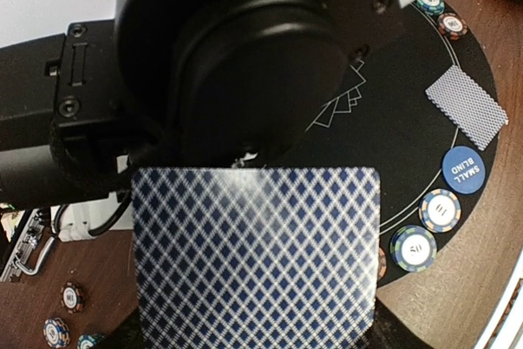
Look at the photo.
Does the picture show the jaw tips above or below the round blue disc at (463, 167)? below
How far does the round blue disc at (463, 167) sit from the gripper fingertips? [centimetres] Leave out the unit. 24.7
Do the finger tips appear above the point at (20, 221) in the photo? no
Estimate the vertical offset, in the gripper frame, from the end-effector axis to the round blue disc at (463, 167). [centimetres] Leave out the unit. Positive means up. -2.6
